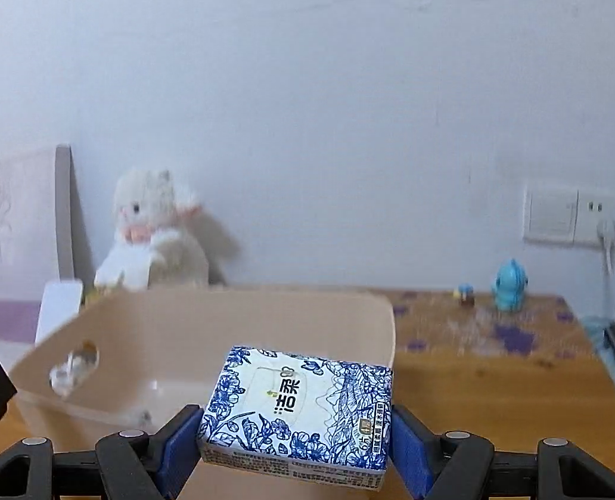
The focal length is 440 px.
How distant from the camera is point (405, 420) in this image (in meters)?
0.12

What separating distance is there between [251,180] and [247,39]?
0.23 m

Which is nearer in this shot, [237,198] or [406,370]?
[406,370]

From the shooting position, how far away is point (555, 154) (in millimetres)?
585

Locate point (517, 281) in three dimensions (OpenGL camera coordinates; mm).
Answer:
(297, -37, -584)

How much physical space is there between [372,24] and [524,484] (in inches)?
25.42

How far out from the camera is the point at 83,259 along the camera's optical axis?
820 millimetres

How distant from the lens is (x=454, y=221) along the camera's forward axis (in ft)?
2.14

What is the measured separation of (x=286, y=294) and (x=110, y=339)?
0.20 metres

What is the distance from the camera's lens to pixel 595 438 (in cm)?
32.9

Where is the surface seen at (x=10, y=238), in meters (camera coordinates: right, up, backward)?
(-0.600, 0.044, -0.766)

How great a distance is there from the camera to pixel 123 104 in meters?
0.72

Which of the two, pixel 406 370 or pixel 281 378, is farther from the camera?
pixel 406 370

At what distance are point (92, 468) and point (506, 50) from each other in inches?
26.73

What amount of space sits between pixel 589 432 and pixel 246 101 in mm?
637

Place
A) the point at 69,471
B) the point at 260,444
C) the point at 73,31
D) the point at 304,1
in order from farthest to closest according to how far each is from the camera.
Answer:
the point at 73,31
the point at 304,1
the point at 260,444
the point at 69,471

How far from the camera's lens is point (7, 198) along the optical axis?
76.2cm

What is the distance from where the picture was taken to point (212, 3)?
63.4 centimetres

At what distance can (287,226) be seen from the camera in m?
0.72

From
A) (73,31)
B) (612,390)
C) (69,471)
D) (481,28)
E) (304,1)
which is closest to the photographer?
(69,471)

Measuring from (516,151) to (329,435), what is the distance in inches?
23.75

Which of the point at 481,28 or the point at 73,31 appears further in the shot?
the point at 73,31

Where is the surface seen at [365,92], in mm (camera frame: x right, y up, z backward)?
(85, 234, -630)
